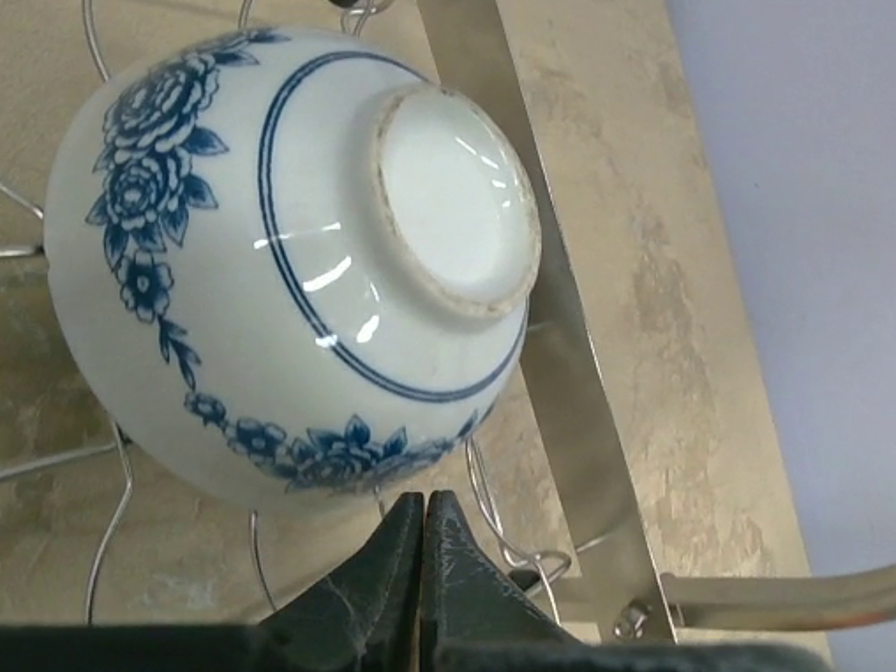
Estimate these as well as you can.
blue-and-white bowl position in the image: [298, 261]
